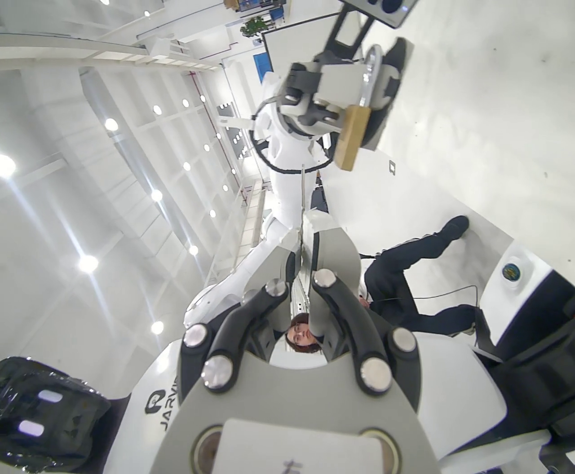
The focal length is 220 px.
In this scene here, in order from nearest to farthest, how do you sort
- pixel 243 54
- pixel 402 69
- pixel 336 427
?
pixel 336 427, pixel 402 69, pixel 243 54

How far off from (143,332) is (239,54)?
19.574 feet

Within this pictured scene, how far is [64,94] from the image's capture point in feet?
8.222

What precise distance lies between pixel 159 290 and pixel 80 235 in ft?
4.576

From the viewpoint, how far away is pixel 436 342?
1.275ft

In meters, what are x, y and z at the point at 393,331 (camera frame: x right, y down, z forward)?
(0.034, 0.035, 0.069)

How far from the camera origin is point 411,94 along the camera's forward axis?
0.328 metres

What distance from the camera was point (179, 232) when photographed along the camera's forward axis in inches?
170.45

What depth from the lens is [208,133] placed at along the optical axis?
5673 mm

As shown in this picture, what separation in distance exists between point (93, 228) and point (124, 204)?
1.894 ft

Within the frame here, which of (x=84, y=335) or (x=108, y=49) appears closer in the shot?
(x=84, y=335)

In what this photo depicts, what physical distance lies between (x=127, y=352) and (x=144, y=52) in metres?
4.766

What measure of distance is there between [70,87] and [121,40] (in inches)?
53.24

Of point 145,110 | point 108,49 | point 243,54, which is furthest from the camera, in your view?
point 243,54

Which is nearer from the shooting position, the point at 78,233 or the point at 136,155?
the point at 78,233

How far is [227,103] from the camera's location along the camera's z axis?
552.5 centimetres

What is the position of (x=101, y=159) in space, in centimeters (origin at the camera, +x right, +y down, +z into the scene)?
(-267.8, -94.0, 291.6)

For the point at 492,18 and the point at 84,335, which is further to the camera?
the point at 84,335

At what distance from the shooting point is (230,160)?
5.900 m

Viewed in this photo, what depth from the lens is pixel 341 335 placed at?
0.073 meters

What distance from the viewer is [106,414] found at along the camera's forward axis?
1.104ft

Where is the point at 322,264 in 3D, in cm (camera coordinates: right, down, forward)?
(1.5, 1.7, 9.6)

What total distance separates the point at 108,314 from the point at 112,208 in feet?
4.751
